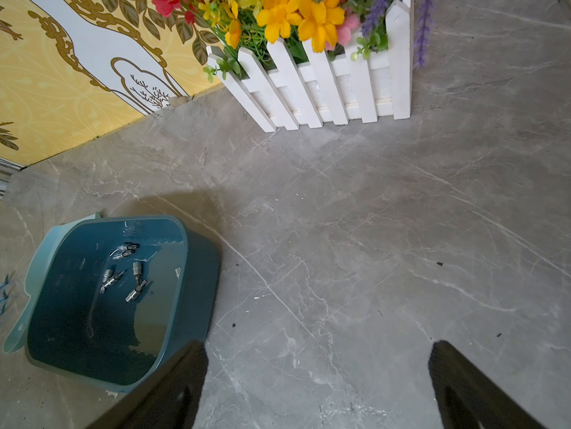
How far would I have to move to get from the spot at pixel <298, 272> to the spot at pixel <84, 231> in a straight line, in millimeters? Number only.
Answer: 321
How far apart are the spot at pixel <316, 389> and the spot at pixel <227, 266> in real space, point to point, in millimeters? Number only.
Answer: 167
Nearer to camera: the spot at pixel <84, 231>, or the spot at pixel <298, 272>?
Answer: spot at pixel <298, 272>
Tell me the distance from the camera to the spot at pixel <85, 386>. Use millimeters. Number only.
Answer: 366
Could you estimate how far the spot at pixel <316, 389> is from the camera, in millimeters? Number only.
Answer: 230
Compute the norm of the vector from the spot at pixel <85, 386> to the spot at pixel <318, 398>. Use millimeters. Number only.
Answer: 338
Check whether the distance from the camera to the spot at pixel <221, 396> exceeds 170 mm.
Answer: Yes.
